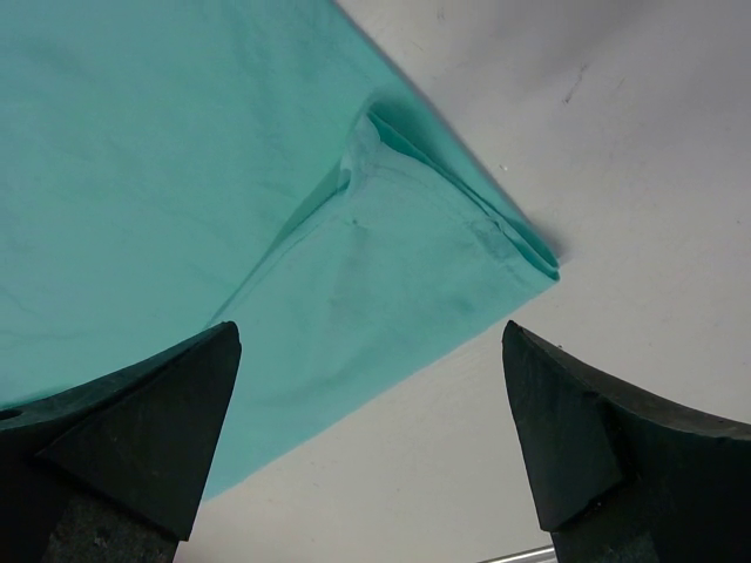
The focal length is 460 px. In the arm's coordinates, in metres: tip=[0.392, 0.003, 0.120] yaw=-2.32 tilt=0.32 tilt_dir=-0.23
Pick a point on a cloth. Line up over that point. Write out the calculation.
Cloth: at (200, 176)
Spot straight below the gripper: (411, 199)
Offset right in the picture ≈ -0.114 m
Offset up in the picture ≈ 0.007 m
Picture right, in the arm's axes = (cos(yaw), sin(yaw)) = (cos(-2.32), sin(-2.32)) = (-0.681, -0.732)
Picture up, in the arm's axes = (-sin(yaw), cos(yaw)) = (0.732, -0.681)
Move = offset right × picture right + offset up × picture up = -0.114 × (-0.681, -0.732) + 0.007 × (0.732, -0.681) = (0.083, 0.079) m
Goal = tip + move = (0.392, 0.003) + (0.083, 0.079) = (0.475, 0.082) m
Length of the move = √(0.083² + 0.079²) = 0.115 m
Lined up before moving (within 0.02 m)? 0.115 ≥ 0.02, so no
